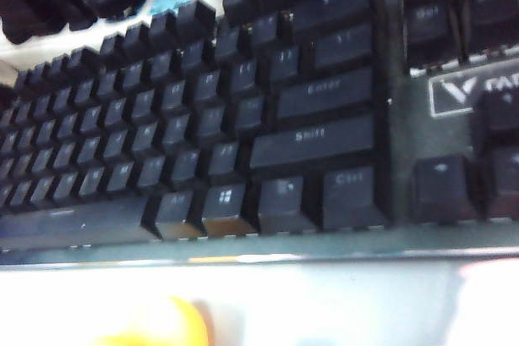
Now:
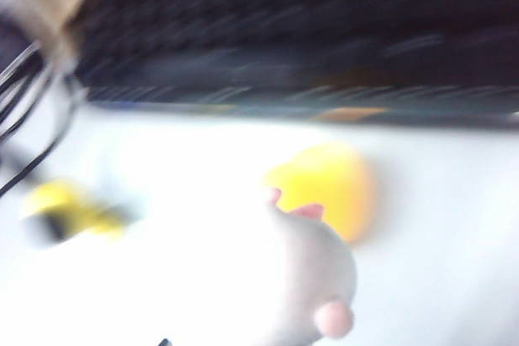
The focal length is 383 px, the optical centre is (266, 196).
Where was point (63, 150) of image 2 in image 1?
out of view
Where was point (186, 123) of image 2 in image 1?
[49, 278]
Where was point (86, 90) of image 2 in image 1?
out of view
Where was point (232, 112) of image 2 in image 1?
[82, 268]
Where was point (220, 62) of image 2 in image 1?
[62, 221]
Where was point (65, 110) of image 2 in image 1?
out of view
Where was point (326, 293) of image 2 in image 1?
out of view
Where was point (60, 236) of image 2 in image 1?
out of view
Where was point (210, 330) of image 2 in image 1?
out of view
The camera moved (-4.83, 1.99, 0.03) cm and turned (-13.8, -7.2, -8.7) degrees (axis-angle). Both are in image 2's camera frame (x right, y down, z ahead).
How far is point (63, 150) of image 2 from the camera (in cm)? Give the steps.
Match in image 1: out of view, so can't triangulate
Depth by eye ≈ 30.0 cm
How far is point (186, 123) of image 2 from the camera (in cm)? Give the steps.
Match in image 1: (49, 278)
Lens distortion: small
Corrected for the turn = (49, 278) rotated by (13.8, 7.2, 8.7) degrees = (108, 155)
Disparity in x = 108 - 186 = -78 px
Pixels from centre = 108 - 266 = -158 px
Depth = (focal length * move right - pixels from centre * move ahead) / disparity = (383 * (-4.83) - (-158) * 0.03) / (-78) = (-1849.89 - (-4.74)) / (-78) = -1845.15 / (-78) = 23.7 cm
